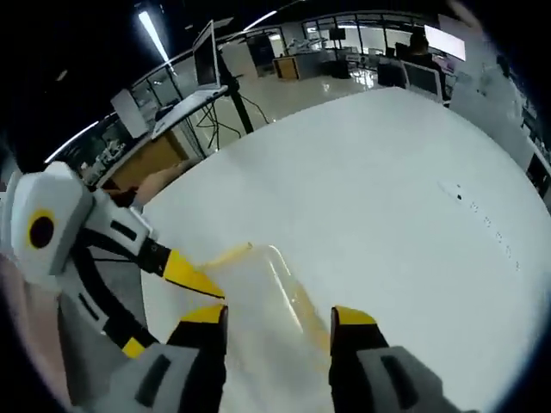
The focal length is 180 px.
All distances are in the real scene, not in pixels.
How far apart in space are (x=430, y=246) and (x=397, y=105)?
55.2cm

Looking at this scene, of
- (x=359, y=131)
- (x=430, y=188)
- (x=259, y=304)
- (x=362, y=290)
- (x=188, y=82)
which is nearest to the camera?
(x=362, y=290)

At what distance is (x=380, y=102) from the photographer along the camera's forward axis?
18.15 inches

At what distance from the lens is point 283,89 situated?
311.4cm

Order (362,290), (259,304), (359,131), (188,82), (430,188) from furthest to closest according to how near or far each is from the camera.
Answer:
(188,82) → (359,131) → (430,188) → (259,304) → (362,290)

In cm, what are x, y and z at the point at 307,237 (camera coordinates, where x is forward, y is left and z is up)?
(24.7, -4.2, -2.4)

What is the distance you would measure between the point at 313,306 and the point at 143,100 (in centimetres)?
617.7

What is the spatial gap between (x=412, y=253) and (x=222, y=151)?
49.5 cm

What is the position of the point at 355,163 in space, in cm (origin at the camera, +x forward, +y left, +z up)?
(30.7, -14.8, 10.7)

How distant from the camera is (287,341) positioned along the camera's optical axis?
175 millimetres

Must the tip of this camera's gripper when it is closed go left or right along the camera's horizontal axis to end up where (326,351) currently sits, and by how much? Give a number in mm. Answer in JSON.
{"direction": "right", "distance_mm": 44}

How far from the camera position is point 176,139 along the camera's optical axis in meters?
1.64

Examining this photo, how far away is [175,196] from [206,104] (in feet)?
0.93

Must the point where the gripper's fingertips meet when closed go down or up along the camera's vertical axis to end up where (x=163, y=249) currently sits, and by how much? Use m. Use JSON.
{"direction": "up", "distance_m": 0.035}

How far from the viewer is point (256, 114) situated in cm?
247.1

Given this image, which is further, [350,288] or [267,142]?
[267,142]

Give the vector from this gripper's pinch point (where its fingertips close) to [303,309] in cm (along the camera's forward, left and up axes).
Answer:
(6.6, -2.0, -4.9)

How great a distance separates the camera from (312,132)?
40.4 cm

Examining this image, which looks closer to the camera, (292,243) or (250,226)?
(292,243)

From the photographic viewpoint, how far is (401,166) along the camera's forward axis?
277 mm

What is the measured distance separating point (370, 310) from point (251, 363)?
0.15 m

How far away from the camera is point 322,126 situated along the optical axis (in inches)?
16.43

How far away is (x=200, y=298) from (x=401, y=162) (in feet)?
1.41

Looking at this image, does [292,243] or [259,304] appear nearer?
[259,304]

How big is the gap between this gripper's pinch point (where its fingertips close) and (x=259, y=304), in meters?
0.10

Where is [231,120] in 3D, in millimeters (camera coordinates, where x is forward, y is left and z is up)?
(2446, 716, 1567)

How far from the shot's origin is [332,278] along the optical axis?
0.21 metres
